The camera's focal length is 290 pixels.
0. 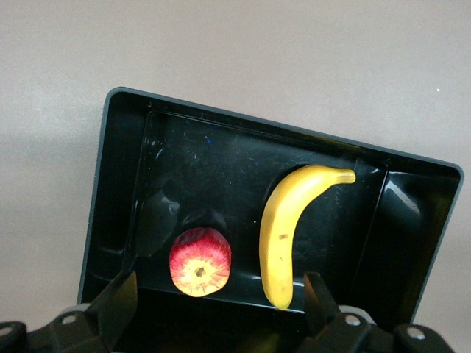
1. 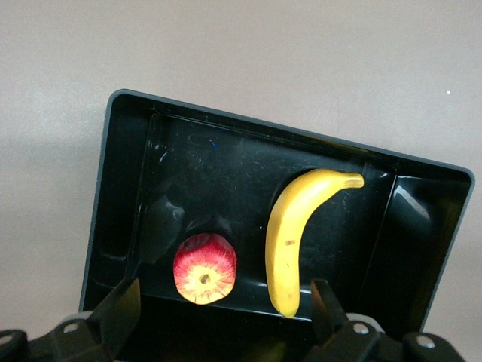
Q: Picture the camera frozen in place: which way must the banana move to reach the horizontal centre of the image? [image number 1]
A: left
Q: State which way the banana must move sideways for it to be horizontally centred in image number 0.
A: left
